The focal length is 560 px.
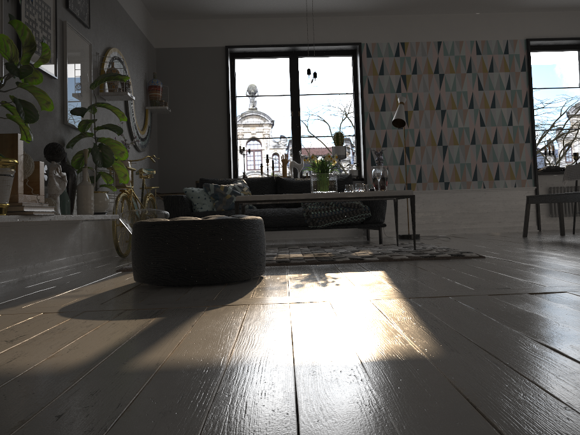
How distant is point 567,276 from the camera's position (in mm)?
2706

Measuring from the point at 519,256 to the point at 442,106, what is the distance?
13.2ft

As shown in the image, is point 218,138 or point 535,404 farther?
point 218,138

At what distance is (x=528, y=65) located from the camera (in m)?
7.48

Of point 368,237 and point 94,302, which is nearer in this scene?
point 94,302

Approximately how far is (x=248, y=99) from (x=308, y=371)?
38117 millimetres

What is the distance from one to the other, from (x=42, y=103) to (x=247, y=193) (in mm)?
3347

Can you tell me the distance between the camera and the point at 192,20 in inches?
293

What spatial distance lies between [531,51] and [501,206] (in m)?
2.27

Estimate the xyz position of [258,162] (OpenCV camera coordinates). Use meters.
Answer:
(-2.15, -3.79, 38.38)

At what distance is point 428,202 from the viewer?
7.50 meters

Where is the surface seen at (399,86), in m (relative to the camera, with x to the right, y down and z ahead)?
(1.49, -1.77, 7.49)

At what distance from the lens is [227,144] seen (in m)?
7.45

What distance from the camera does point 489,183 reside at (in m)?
7.51

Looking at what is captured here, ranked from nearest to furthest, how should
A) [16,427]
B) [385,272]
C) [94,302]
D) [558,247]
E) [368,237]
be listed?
[16,427]
[94,302]
[385,272]
[558,247]
[368,237]

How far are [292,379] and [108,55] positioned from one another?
4.83 m

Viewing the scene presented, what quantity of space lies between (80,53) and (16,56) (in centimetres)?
190

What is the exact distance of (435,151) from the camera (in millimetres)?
7502

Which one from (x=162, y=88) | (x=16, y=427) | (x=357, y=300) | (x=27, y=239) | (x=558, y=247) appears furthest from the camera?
(x=162, y=88)

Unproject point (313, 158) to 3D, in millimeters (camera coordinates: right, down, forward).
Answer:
(204, -507, 4793)

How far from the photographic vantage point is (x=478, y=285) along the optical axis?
253 cm

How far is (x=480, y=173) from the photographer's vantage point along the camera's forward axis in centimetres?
751

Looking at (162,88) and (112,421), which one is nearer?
(112,421)
